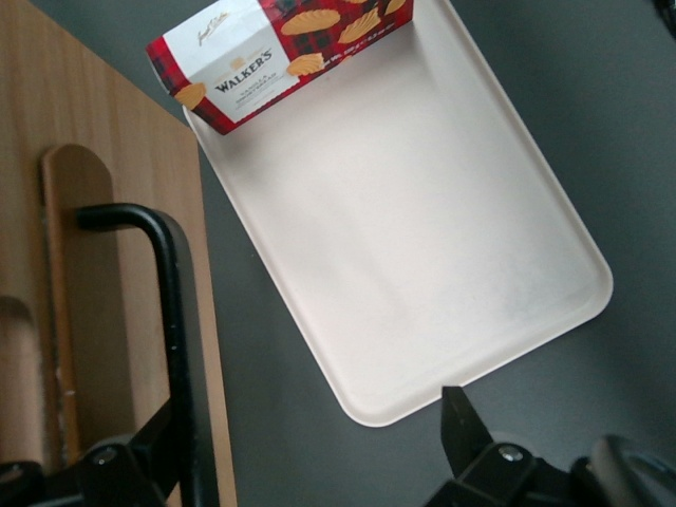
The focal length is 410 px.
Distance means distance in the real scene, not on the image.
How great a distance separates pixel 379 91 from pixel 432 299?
202mm

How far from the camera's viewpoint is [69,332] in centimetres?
12.9

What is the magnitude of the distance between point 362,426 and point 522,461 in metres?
0.315

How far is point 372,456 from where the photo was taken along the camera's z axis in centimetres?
38.2

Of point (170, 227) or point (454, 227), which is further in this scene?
point (454, 227)

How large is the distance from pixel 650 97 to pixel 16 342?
47.4 cm

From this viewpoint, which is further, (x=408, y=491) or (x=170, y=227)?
(x=408, y=491)

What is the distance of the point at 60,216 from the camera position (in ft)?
0.442

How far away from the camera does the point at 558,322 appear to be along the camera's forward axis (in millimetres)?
365

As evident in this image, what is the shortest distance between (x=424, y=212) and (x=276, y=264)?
0.487ft

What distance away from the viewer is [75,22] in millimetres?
419

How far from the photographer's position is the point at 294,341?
0.391 meters

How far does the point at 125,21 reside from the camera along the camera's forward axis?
414 mm

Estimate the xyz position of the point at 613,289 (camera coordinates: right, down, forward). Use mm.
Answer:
(242, 32, 362)

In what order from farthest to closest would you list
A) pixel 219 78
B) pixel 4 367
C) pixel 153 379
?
1. pixel 219 78
2. pixel 153 379
3. pixel 4 367

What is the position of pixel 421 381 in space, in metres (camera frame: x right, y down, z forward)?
(0.073, 0.119, 0.378)

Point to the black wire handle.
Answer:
(169, 318)

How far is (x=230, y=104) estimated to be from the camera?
0.352 m
